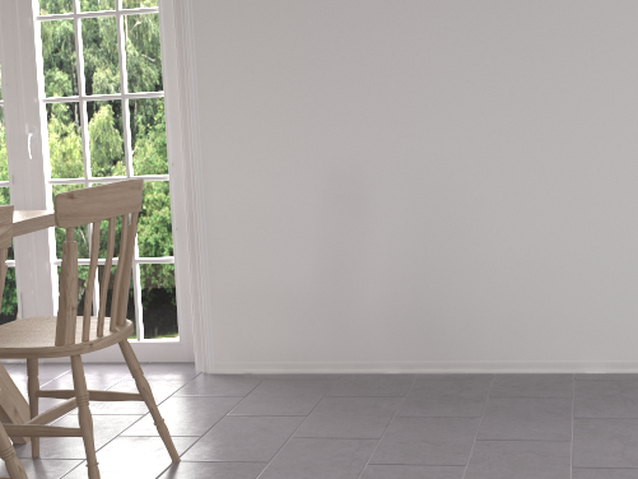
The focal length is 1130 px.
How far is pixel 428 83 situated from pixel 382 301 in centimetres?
88

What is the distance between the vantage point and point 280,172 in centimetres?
455

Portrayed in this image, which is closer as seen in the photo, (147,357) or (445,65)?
(445,65)

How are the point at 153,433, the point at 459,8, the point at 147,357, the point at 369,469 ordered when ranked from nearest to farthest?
the point at 369,469
the point at 153,433
the point at 459,8
the point at 147,357

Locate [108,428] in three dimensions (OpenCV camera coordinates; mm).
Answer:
(-731, 656, 3998)

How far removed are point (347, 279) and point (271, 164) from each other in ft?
1.81

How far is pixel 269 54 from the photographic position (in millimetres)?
4494

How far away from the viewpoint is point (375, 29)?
4.39 m

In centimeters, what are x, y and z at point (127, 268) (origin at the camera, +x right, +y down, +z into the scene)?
(-57, 8, 340)

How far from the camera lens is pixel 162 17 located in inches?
188

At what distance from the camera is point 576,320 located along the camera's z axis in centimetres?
436

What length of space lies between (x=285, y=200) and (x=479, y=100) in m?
0.87

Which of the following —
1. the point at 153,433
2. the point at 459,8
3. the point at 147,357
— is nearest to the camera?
the point at 153,433

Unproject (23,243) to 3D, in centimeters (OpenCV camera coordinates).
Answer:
(-131, 2, 507)

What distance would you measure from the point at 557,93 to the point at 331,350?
4.47ft

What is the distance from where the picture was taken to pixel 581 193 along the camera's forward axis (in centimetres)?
429

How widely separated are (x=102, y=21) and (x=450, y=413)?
228 cm

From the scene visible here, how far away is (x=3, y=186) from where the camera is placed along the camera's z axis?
506 centimetres

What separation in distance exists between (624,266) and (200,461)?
5.87 feet

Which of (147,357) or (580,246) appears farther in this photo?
(147,357)

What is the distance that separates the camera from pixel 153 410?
354cm

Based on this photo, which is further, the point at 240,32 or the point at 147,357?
the point at 147,357

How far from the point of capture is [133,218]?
3380mm
